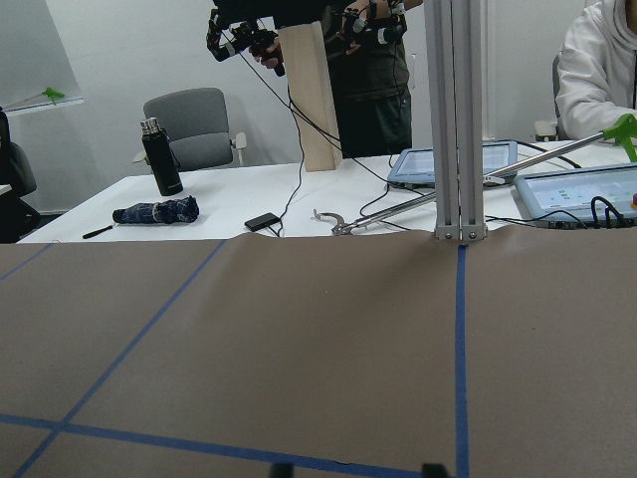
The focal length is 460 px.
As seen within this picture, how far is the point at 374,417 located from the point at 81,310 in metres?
0.486

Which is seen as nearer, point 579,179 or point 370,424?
point 370,424

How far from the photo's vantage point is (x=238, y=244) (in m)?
0.782

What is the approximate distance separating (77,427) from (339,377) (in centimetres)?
27.7

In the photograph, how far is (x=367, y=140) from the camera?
1604mm

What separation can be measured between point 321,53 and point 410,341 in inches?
37.81

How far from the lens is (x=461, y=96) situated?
1.844ft

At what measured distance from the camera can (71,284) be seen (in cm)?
76.4

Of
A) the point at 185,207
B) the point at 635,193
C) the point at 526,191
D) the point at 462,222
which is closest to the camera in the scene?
the point at 462,222

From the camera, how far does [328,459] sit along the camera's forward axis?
39.0cm

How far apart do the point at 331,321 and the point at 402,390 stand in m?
0.138

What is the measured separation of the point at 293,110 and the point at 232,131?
160.3 cm

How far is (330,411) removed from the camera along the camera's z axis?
1.427 feet

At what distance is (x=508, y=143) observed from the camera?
1.182 metres

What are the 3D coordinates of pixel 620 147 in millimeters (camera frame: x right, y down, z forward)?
(725, -215, 1100)

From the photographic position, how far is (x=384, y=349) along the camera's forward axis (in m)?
0.497

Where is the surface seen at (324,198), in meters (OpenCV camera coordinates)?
(0.016, -0.098, 1.166)

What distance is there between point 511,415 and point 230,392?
27.2cm

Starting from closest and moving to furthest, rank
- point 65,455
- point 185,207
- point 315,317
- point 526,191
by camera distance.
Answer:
point 65,455 → point 315,317 → point 526,191 → point 185,207

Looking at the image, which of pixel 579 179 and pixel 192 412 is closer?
pixel 192 412

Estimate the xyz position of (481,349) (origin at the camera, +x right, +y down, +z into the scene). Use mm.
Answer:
(167, 115, 471)

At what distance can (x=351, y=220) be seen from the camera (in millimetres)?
1031

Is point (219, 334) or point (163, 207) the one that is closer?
point (219, 334)
